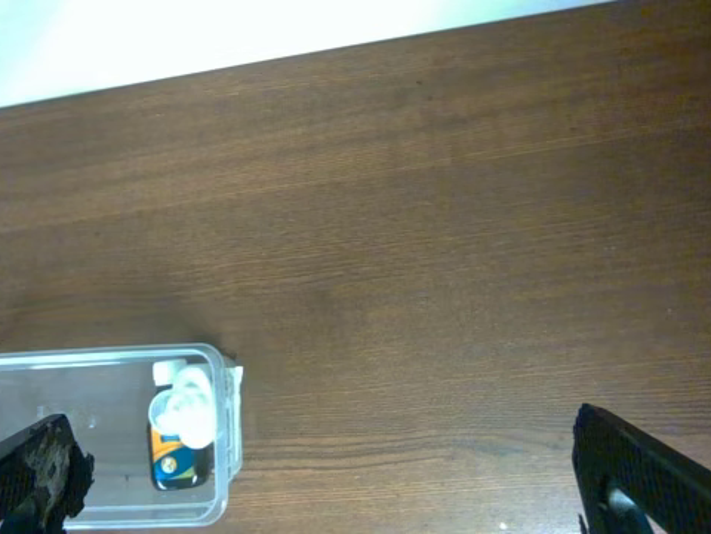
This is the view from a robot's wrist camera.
To be level with the bottles at (185, 423), the gripper must still advance 20.8 cm.
The lateral correction needed for the bottles at (185, 423) is to the left.
